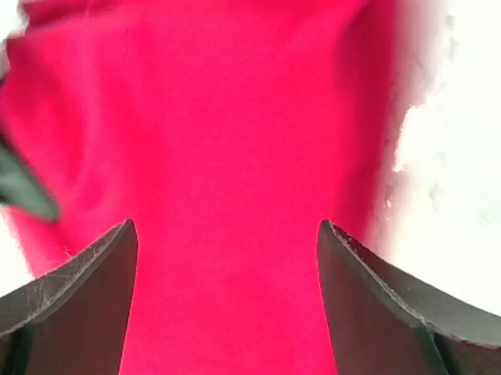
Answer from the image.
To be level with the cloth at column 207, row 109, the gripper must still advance 3.2 inches.
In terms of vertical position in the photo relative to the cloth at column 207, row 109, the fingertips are further down.
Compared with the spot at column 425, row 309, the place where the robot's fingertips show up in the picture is higher.
